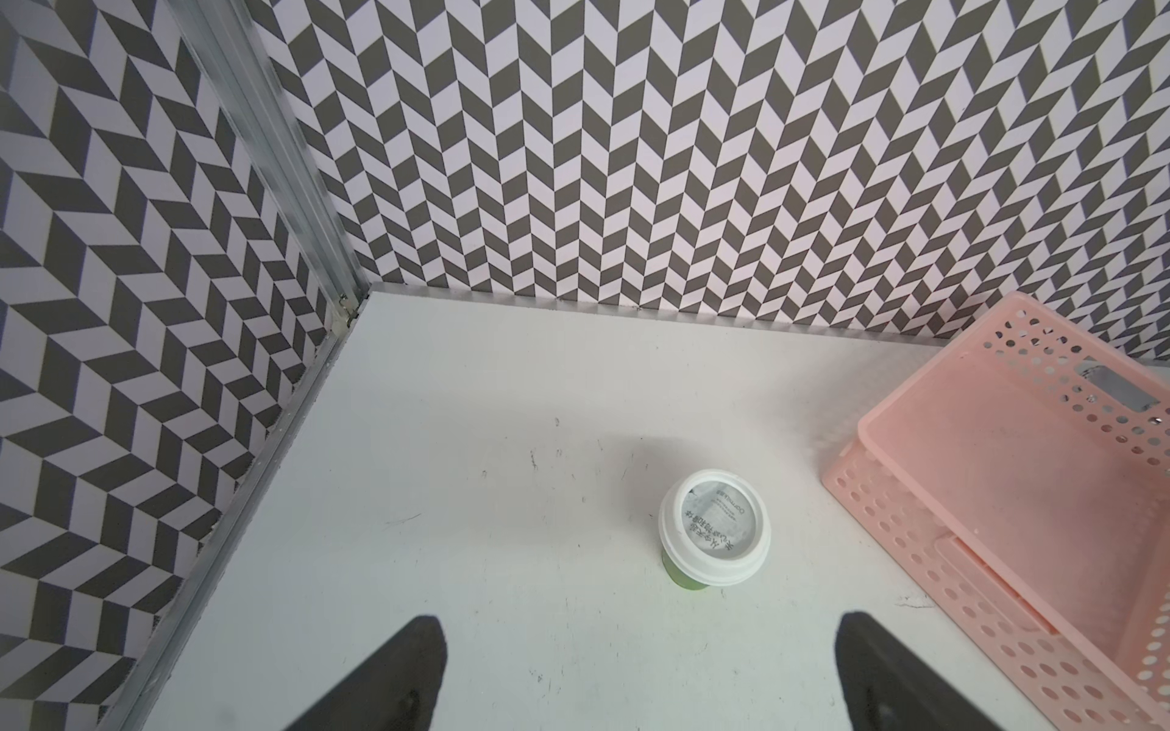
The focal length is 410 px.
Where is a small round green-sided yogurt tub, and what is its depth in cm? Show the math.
Position in the image: (713, 516)
Opposite edges: (660, 534), (769, 521)
Span in pixels = √((769 − 660)² + (534 − 521)²) = 110 px
Real span ≈ 7.1 cm
Distance = focal length × real span ÷ span in pixels = 410 × 7.1 ÷ 110 = 26.5 cm
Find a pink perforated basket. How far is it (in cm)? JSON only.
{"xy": [1001, 473], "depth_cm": 41.3}
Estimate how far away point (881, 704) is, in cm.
7.0
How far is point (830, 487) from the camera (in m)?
0.36
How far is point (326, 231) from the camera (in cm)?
40.9
